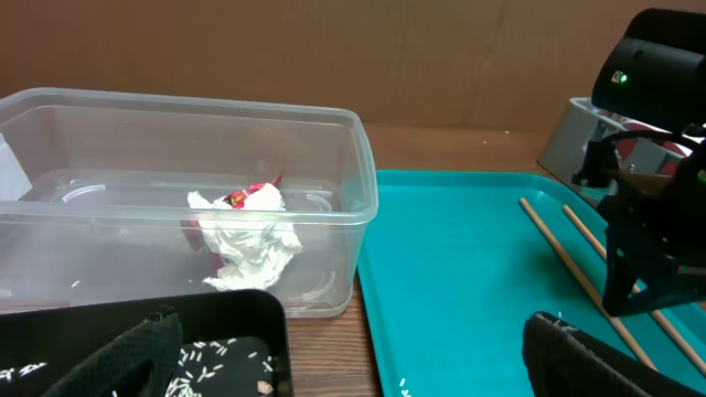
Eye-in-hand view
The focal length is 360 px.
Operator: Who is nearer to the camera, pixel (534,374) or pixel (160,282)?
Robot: Pixel (534,374).
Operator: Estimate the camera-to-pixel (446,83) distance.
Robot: 59.5 centimetres.
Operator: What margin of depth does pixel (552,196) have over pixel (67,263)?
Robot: 23.8 centimetres.
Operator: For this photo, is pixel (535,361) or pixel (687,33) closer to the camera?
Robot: Pixel (535,361).
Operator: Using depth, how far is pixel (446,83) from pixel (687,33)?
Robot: 39.5 centimetres.
